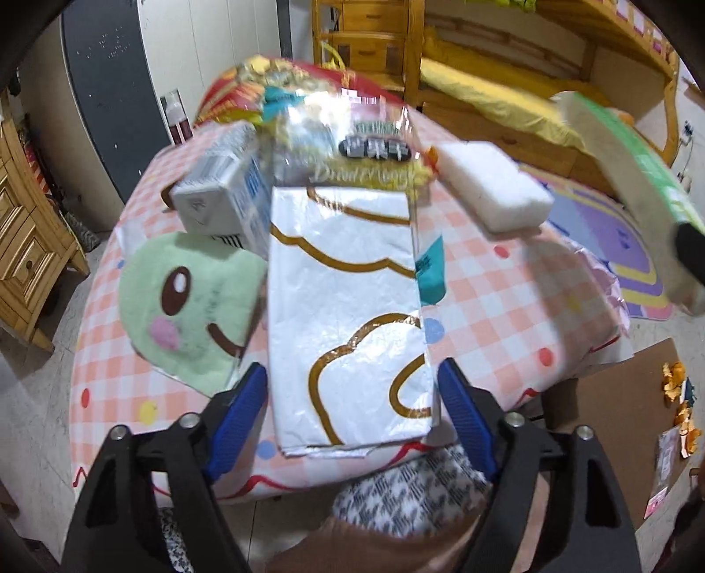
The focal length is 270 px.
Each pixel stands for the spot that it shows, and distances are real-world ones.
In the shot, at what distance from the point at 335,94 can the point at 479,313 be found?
0.564 ft

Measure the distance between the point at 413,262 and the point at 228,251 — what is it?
94 mm

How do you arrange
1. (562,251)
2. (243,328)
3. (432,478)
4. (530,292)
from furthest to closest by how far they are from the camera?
(562,251) > (530,292) > (243,328) > (432,478)

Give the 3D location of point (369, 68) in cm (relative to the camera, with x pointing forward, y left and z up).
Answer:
(111.4, -10.1, 127.9)

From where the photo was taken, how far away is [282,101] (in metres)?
0.13

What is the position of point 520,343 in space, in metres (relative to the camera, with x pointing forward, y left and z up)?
(0.132, -0.096, -0.026)

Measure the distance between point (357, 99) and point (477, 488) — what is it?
9.72 inches

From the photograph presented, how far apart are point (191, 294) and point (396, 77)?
1565mm

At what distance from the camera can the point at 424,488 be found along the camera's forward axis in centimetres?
10.0

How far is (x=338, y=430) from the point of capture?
0.344 feet

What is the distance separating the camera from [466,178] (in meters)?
0.19

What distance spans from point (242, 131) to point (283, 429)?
0.16 metres

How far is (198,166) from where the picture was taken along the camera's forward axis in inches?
4.35

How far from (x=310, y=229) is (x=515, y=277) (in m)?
0.14

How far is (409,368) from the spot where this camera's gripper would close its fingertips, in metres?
0.03

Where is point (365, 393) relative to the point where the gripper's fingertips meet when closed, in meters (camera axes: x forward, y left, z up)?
(-0.021, -0.006, -0.005)

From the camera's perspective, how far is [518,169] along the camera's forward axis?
0.19 m

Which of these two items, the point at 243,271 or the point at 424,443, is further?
the point at 243,271

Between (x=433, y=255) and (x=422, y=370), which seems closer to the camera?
(x=422, y=370)

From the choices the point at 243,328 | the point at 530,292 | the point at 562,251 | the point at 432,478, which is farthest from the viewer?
the point at 562,251

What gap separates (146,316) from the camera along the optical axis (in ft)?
0.40

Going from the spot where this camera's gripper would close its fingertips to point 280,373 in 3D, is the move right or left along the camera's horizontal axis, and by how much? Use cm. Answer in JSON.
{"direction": "left", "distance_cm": 2.9}

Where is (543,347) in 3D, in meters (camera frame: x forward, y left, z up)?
(0.130, -0.113, -0.029)

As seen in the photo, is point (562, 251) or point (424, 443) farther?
point (562, 251)

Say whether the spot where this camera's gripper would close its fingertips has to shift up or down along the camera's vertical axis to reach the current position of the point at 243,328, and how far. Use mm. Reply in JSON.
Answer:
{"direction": "up", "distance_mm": 19}

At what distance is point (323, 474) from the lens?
0.331 feet

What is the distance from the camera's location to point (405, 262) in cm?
12.6
